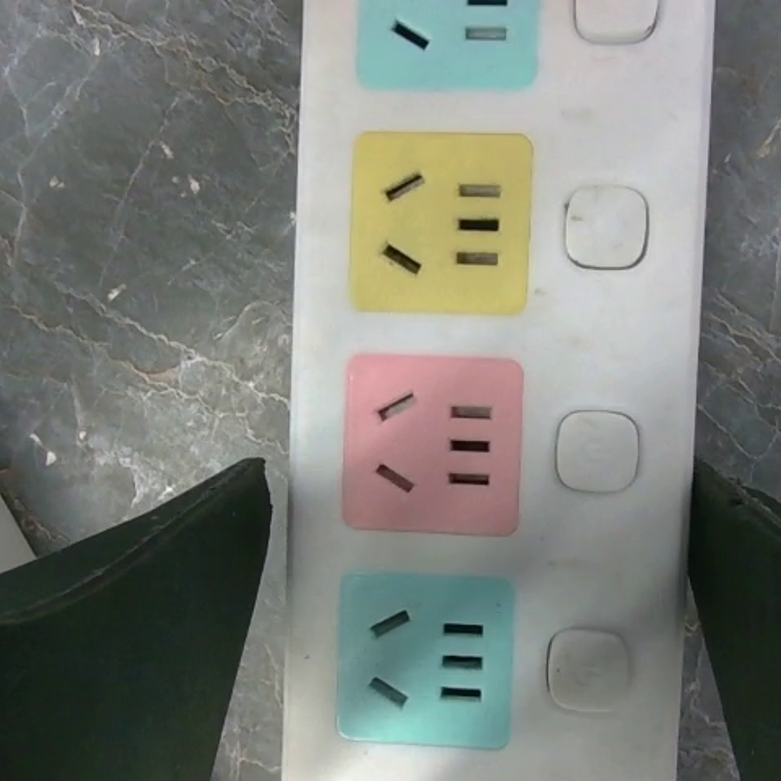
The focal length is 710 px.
If the photo is cropped starting at the lower edge, would the glossy white power strip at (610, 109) be removed before the teal outlet at (423, 622)?
(A) no
(B) yes
=> (A)
Which way should the glossy white power strip slide to reach the nearer side edge of the photo, right or left?
(A) right
(B) left
=> (A)
If this photo were rotated 180 degrees, would the glossy white power strip end up to the right or left of the pink outlet at (433, 415)?
(A) right
(B) left
=> (B)
In top-left-origin pixel coordinates, would checking whether the y of the pink outlet at (433, 415) exceeds the y of the glossy white power strip return true?
(A) no
(B) yes
=> (B)
